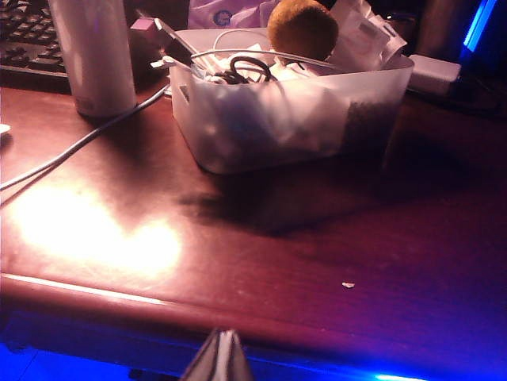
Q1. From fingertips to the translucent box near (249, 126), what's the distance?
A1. roughly 22.8 cm

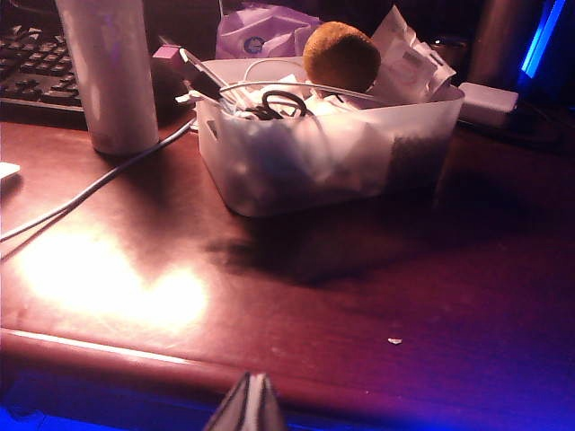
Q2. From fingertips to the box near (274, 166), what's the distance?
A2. roughly 22.9 cm

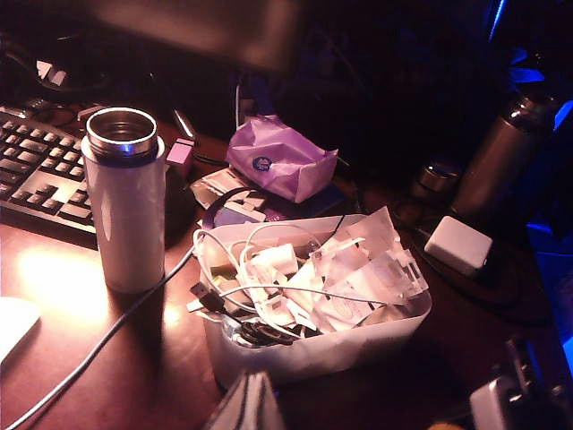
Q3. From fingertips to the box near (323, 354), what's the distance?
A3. roughly 31.2 cm

